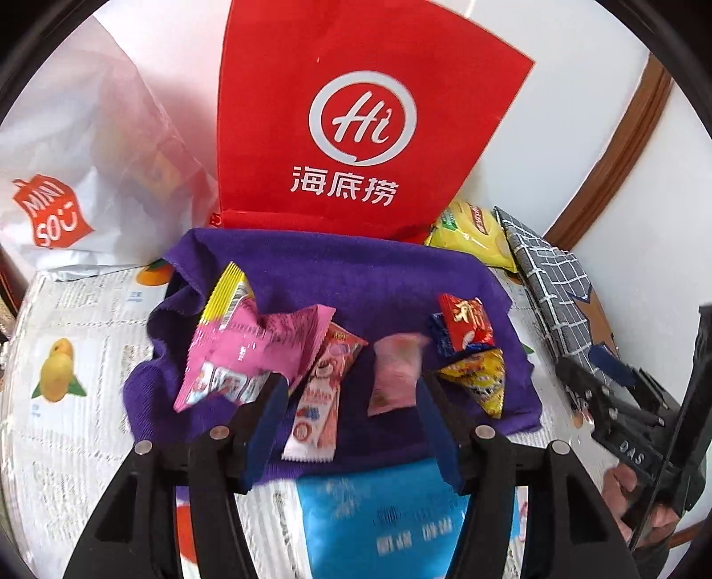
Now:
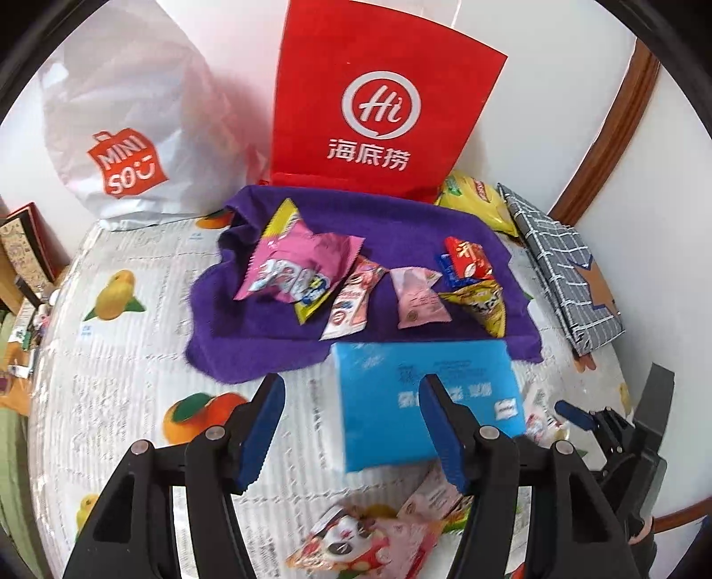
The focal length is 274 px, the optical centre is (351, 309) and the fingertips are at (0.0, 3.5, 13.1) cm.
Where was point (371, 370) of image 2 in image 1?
[344, 519]
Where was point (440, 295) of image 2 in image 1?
[431, 371]
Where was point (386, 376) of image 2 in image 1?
[361, 526]
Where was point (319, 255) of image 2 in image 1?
[272, 357]
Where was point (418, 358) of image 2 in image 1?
[401, 493]
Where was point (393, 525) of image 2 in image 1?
out of view
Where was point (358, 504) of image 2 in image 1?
out of view
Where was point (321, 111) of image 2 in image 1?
[281, 128]
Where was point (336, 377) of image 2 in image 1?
[301, 517]
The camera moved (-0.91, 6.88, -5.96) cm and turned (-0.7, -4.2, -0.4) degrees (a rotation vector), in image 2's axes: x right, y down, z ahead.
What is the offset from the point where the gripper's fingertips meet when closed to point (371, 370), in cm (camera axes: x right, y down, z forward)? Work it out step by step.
Match in image 1: (344, 519)
Lens distortion: too large to triangulate
Depth ≈ 17.3 cm
Right of the camera = (x − centre x) × depth ÷ focal length = (371 − 351) × 17.3 ÷ 274 = 1.3 cm
Down from the camera = (y − centre y) × depth ÷ focal length = (370 − 309) × 17.3 ÷ 274 = 3.9 cm
Offset = (right, down, depth) − fingertips = (1.3, 3.9, 17.3) − (0.0, 3.5, 13.1) = (1.3, 0.4, 4.2) cm
Would the fingertips close on that exact spot? no
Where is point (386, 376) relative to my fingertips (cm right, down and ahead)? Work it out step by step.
Match in image 1: (361, 526)
Lens distortion: too large to triangulate
Depth ≈ 17.2 cm
Right of the camera = (x − centre x) × depth ÷ focal length = (386 − 351) × 17.2 ÷ 274 = 2.2 cm
Down from the camera = (y − centre y) × depth ÷ focal length = (376 − 309) × 17.2 ÷ 274 = 4.2 cm
Offset = (right, down, depth) − fingertips = (2.2, 4.2, 17.2) − (0.0, 3.5, 13.1) = (2.2, 0.7, 4.1) cm
Would the fingertips close on that exact spot? no
